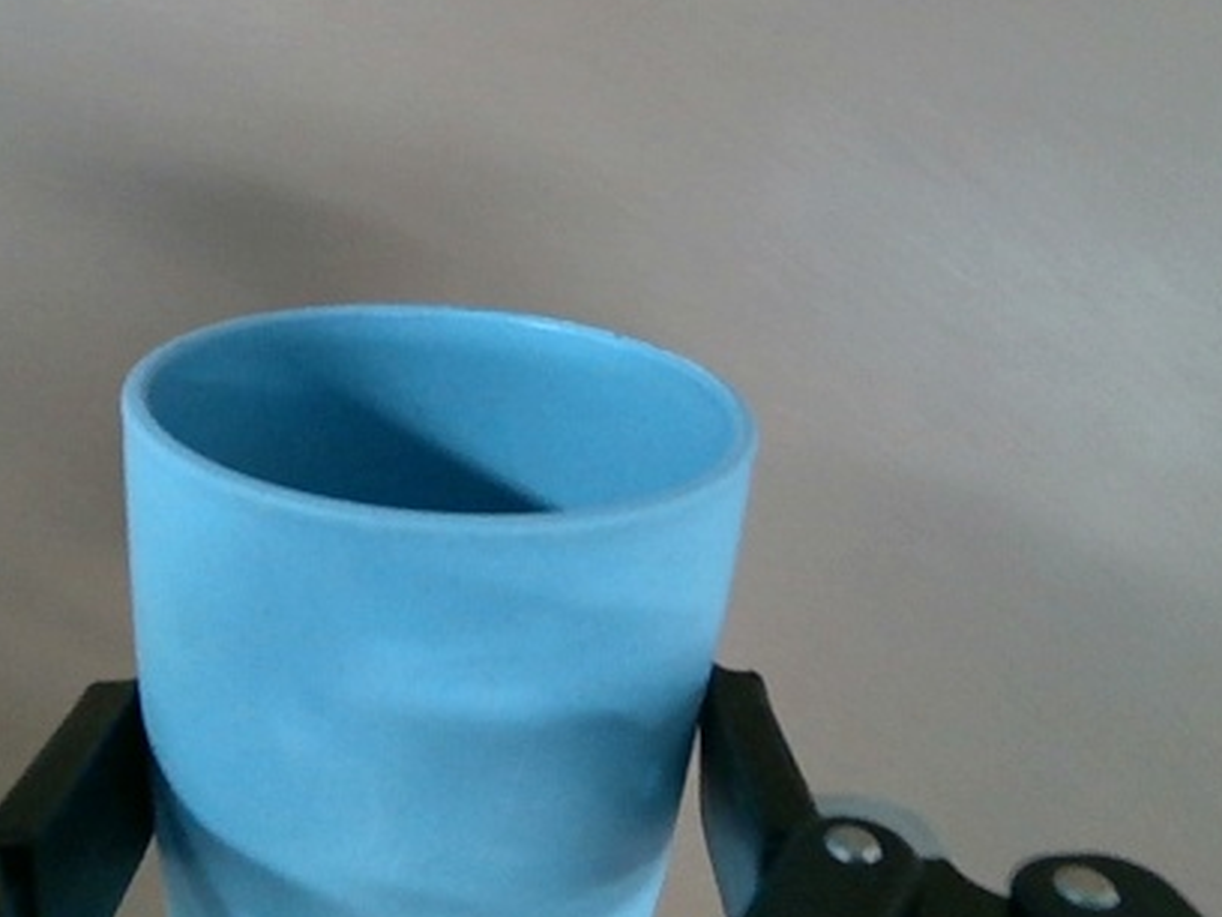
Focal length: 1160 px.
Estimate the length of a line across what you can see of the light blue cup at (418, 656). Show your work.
Physical size: about 7.0 cm
Edge pixels: (139, 656), (711, 656)
Size in the image = 711 - 139 = 572 px
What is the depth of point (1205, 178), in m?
0.315
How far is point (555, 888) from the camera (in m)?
0.136
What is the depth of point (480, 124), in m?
0.337
